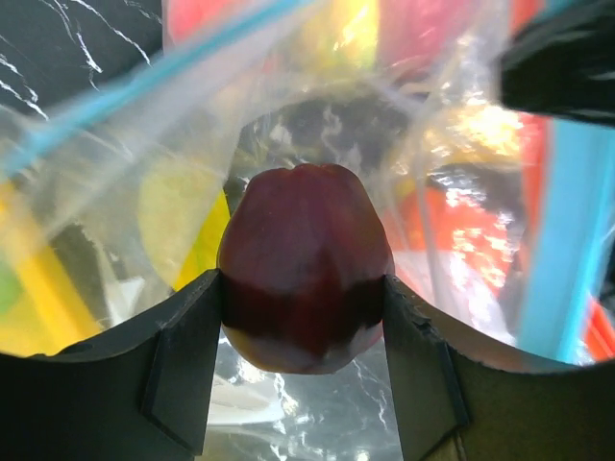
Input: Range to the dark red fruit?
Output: approx. 12.0 cm
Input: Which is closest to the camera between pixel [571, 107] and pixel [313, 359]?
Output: pixel [571, 107]
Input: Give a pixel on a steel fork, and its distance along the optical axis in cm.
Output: not in the image
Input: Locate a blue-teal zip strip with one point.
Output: [125, 96]
